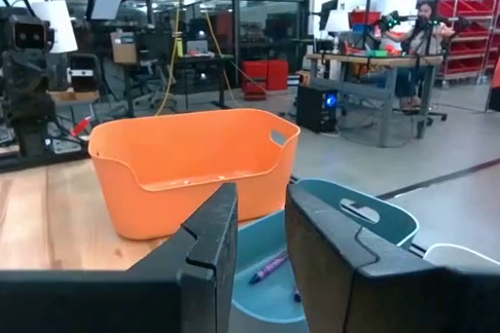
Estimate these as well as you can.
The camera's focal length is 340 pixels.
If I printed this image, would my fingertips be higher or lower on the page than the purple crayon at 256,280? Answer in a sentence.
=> In the image, the fingertips appear higher than the purple crayon at 256,280.
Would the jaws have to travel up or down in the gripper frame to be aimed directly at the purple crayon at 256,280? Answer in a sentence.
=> In the end effector's frame, the vertical direction toward the purple crayon at 256,280 is down.
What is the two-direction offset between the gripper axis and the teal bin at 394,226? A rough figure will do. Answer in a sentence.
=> The in-plane displacement from the gripper axis to the teal bin at 394,226 amounts to 14 centimeters to the right and 13 centimeters down.
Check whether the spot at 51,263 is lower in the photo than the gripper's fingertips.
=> Yes.
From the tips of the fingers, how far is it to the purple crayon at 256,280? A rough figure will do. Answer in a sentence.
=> The Euclidean distance from the gripper fingertips to the purple crayon at 256,280 is 24 centimeters.
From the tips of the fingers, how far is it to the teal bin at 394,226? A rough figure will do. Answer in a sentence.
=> The Euclidean distance from the gripper fingertips to the teal bin at 394,226 is 26 centimeters.
